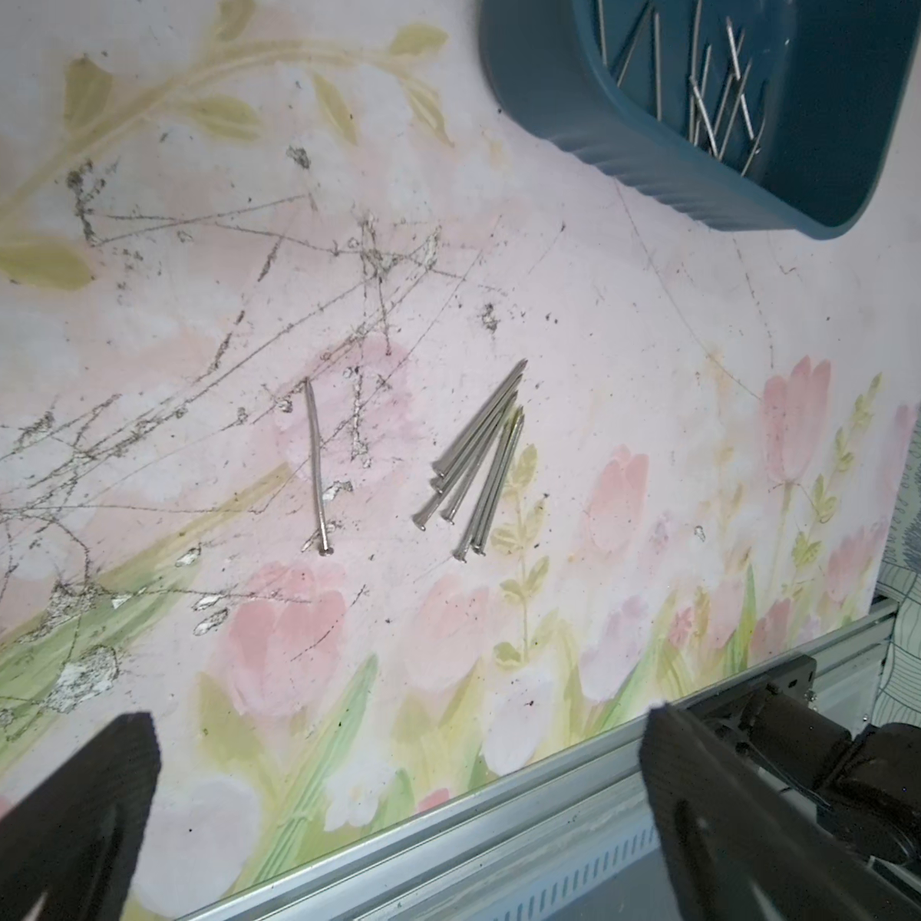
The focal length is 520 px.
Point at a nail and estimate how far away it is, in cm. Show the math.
Pixel: (325, 545)
Edge pixels: (307, 379), (326, 555)
Size in the image = √((326 − 307)² + (555 − 379)²) = 177 px
Actual size ≈ 7.6 cm
Depth = focal length × actual size ÷ size in the image = 520 × 7.6 ÷ 177 = 22.3 cm
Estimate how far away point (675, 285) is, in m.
0.320
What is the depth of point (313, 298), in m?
0.215
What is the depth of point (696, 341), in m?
0.341
